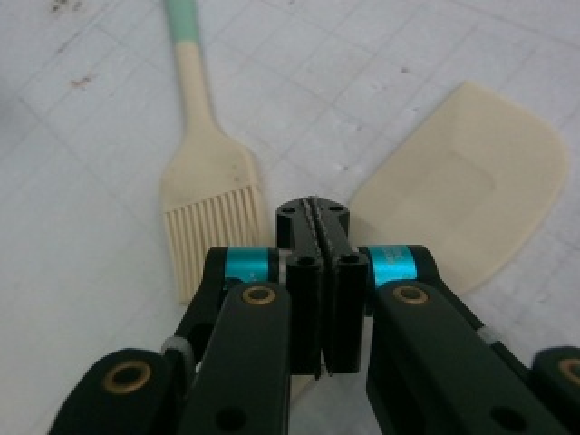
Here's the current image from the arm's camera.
**Checking: how far is the pastry brush @ x=207, y=194 from my camera right now? Write numbers in words.**
twelve centimetres

**I want to know how far the spatula @ x=473, y=182 is from the pastry brush @ x=207, y=194. Write numbers in words.**
eight centimetres

**distance camera the spatula @ x=473, y=182
Write numbers in words.**
eleven centimetres

**Is the point at x=564, y=363 nearer the camera than the point at x=26, y=294, or is it the reverse?**
the point at x=564, y=363

**closer to camera: the point at x=0, y=106 or the point at x=216, y=86?**
the point at x=216, y=86

**Estimate the real-world distance between the point at x=171, y=100 and the point at x=564, y=363. Write numbers in words.**
fourteen centimetres

**What's the camera depth reading for the point at x=261, y=91? Write numbers in words.**
fourteen centimetres

**how far away is the point at x=0, y=106 from the point at x=216, y=86
Write numbers in words.**
eleven centimetres

